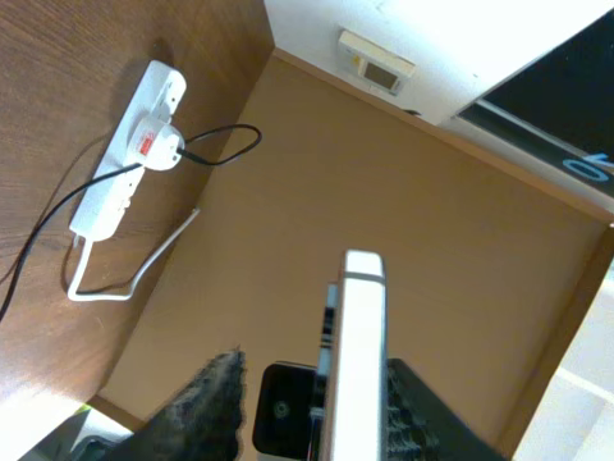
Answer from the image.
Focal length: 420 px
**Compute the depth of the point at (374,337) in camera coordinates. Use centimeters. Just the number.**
8.0

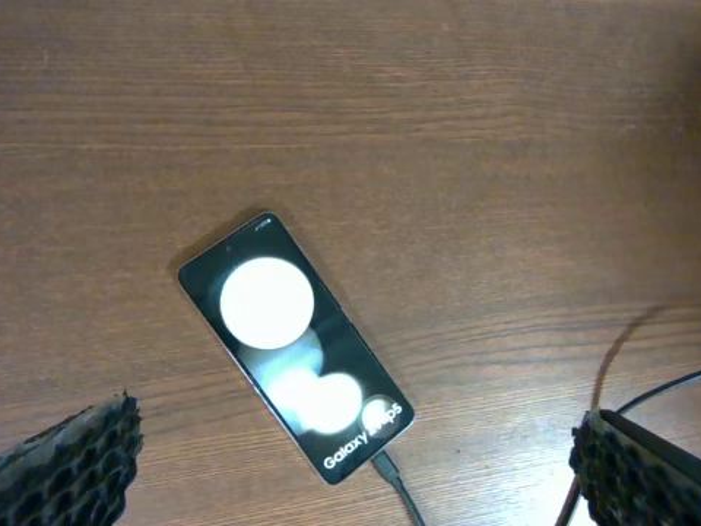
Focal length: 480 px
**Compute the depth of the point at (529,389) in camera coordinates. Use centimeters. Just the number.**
32.7

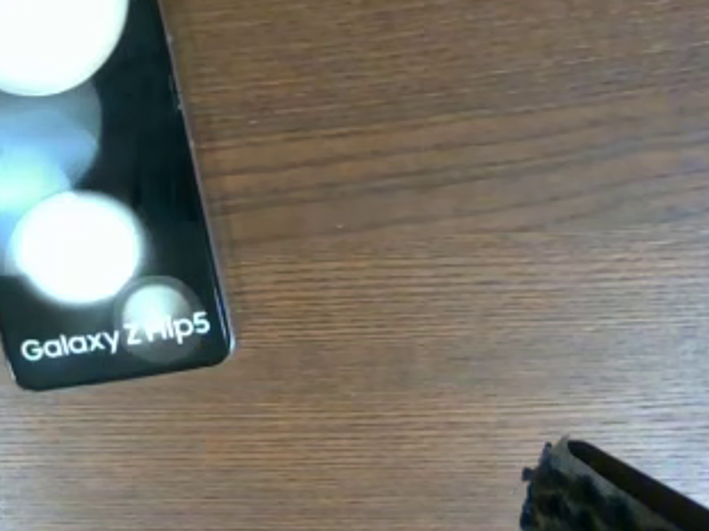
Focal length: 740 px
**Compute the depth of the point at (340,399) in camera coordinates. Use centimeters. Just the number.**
23.6

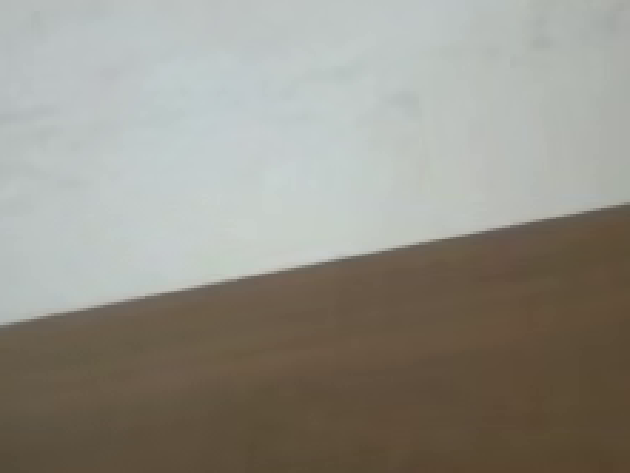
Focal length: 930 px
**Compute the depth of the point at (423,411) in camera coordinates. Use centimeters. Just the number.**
44.7

